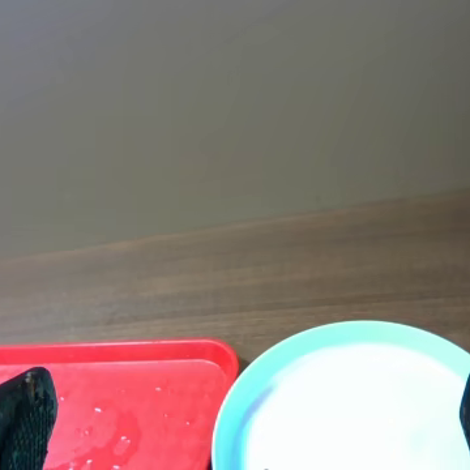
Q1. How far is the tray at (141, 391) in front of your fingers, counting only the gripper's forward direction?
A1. Approximately 20.8 cm.

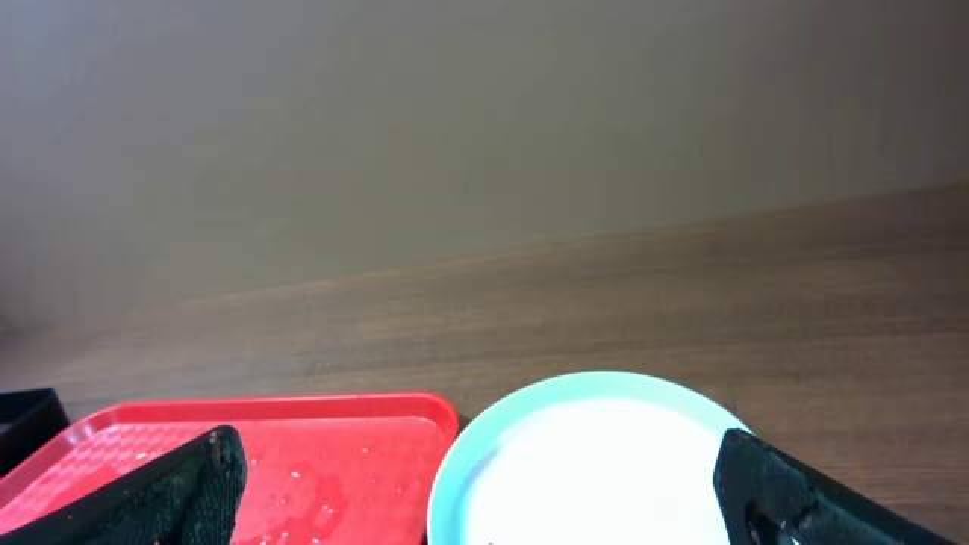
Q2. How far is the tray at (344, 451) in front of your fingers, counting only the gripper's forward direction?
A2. Approximately 21.0 cm.

